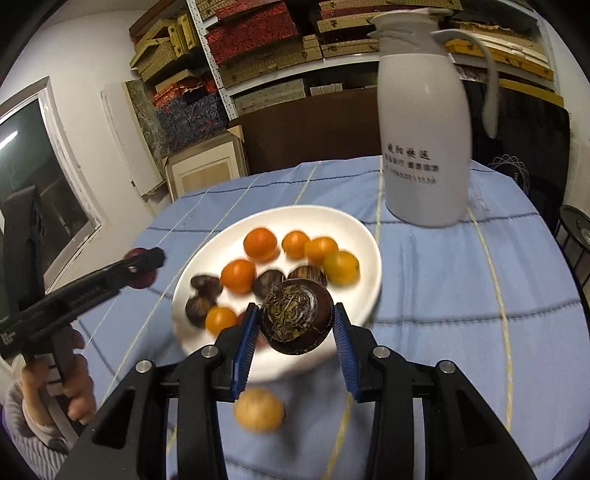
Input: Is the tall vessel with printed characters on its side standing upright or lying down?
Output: It is standing upright.
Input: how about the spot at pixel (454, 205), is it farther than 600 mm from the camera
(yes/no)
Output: No.
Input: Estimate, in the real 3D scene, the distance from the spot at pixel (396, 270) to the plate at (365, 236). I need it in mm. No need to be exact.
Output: 55 mm.
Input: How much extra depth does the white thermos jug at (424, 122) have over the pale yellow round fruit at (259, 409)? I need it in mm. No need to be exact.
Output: 54 mm.
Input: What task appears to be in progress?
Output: Picking up and moving small round produce
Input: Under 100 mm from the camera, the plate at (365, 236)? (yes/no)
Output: No.
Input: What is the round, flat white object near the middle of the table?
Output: A plate
